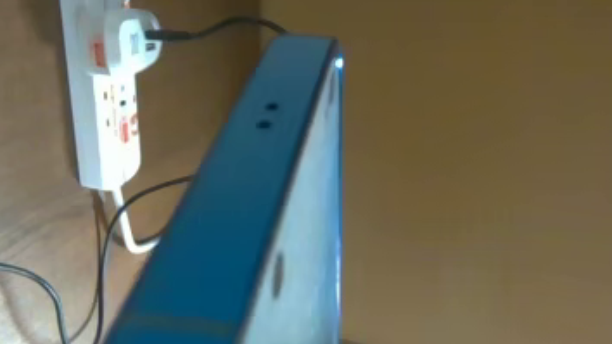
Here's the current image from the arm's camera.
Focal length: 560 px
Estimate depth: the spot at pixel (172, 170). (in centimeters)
It's 63.4 cm away.
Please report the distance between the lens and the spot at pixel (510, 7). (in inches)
About 27.8 in from the camera.
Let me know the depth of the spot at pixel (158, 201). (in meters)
About 0.613 m from the camera.
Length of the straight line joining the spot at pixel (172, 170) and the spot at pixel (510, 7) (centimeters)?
46.1 cm or so.
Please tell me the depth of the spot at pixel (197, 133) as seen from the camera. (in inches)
The depth is 26.9 in.
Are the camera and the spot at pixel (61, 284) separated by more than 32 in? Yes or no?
no
